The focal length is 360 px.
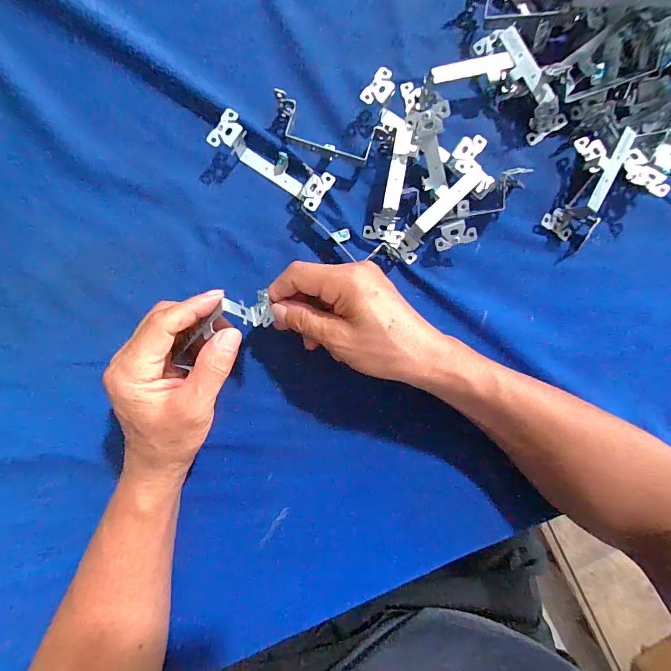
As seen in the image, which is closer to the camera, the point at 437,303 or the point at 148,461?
the point at 148,461

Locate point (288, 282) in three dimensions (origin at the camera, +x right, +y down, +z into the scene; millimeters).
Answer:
(-34, -38, 263)

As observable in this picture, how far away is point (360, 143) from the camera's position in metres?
0.32

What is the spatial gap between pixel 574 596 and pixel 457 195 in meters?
1.10

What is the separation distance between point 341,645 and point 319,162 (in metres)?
0.45

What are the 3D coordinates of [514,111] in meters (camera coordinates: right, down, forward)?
(0.158, -0.198, 0.321)

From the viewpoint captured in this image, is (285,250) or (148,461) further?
(285,250)

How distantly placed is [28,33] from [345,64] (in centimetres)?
27.5

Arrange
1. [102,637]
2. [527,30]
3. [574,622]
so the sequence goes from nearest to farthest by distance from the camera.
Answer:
[102,637] → [527,30] → [574,622]

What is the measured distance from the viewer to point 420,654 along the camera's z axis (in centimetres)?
30.4

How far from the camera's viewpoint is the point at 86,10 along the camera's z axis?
31.3 cm

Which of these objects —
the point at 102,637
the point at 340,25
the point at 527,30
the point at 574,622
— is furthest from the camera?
the point at 574,622

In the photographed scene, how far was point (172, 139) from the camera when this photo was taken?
1.055ft

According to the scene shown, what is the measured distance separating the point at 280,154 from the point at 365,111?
85 millimetres

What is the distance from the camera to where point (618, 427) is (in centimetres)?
25.9

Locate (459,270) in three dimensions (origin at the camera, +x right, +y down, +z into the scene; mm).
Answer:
(110, -57, 320)

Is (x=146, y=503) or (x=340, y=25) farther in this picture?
(x=340, y=25)

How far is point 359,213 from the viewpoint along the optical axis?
12.73 inches

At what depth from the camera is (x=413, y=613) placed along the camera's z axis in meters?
0.36

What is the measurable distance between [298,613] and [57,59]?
0.53 m

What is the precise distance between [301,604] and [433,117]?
420 mm

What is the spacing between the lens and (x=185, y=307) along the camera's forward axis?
0.24 meters

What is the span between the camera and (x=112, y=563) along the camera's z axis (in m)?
0.26
